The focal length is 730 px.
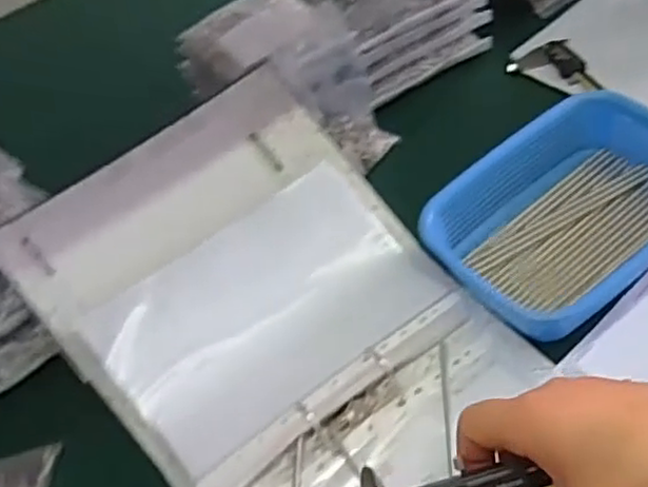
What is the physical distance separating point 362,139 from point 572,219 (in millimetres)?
266

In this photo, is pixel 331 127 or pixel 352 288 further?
pixel 331 127

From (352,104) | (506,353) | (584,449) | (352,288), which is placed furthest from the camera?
(352,104)

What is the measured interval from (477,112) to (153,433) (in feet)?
1.771

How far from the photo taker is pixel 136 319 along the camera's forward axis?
2.413 ft

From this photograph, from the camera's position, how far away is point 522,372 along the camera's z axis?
664 mm

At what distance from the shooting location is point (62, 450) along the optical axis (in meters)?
0.744

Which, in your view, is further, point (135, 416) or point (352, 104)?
point (352, 104)

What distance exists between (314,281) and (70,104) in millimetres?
694

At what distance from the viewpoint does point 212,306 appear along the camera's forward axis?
2.395 ft

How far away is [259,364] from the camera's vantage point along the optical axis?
0.725 meters

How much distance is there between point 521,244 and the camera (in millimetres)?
749

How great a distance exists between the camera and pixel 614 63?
2.867ft

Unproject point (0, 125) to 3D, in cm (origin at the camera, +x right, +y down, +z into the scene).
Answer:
(-44.8, -15.5, 122.7)

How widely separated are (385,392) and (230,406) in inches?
5.75

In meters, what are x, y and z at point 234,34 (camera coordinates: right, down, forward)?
(-0.087, -0.223, 0.894)

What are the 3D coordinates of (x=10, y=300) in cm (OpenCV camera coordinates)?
(-29.2, 6.3, 78.6)

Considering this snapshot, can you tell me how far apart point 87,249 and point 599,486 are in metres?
0.631

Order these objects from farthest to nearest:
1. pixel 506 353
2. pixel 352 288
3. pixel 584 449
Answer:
pixel 352 288 → pixel 506 353 → pixel 584 449

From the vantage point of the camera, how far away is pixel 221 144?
0.821 metres

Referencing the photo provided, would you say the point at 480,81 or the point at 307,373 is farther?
the point at 480,81

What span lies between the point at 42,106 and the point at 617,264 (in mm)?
919

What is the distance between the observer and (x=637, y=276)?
701mm
